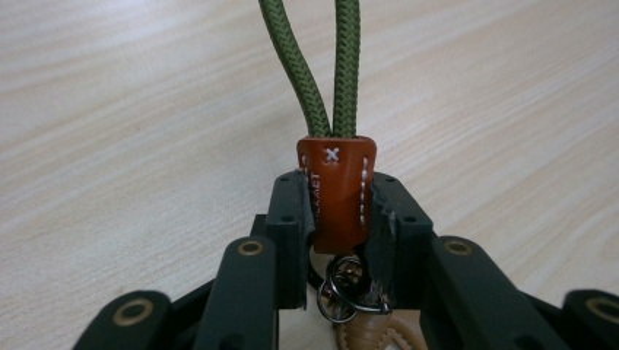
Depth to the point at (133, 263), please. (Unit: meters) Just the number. 0.119
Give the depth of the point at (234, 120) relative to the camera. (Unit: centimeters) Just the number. 14.4
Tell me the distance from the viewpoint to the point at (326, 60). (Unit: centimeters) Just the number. 16.6
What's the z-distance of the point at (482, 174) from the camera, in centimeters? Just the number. 14.4
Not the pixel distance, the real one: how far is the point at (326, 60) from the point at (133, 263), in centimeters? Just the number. 12.9
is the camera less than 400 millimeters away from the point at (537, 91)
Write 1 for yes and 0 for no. 1
